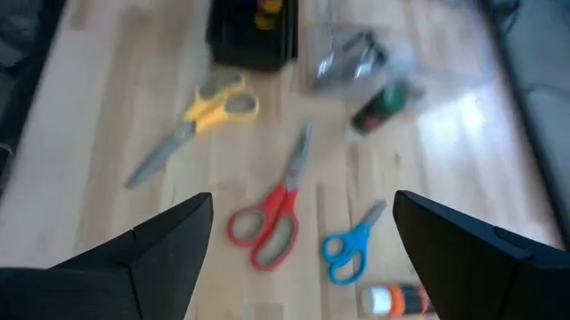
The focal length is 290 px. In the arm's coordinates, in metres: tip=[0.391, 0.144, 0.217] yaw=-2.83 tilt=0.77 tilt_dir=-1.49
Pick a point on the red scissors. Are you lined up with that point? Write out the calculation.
Red scissors: pixel (271, 221)
Spot straight below the gripper: (248, 252)
Offset right in the image ≈ 0.024 m
Offset up in the image ≈ 0.032 m
Image right, in the arm's axes = (cos(yaw), sin(yaw)) = (cos(-2.83), sin(-2.83)) = (-0.952, -0.307)
Image up, in the arm's axes = (-sin(yaw), cos(yaw)) = (0.307, -0.952)
Move = offset right * image right + offset up * image up = 0.024 * (-0.952, -0.307) + 0.032 * (0.307, -0.952) = (-0.013, -0.038) m
Goal = tip + move = (0.391, 0.144) + (-0.013, -0.038) = (0.378, 0.106) m
Length of the move = sqrt((-0.013)^2 + (-0.038)^2) = 0.040 m
Lined up (within 0.02 m)? 0.040 >= 0.02, so no
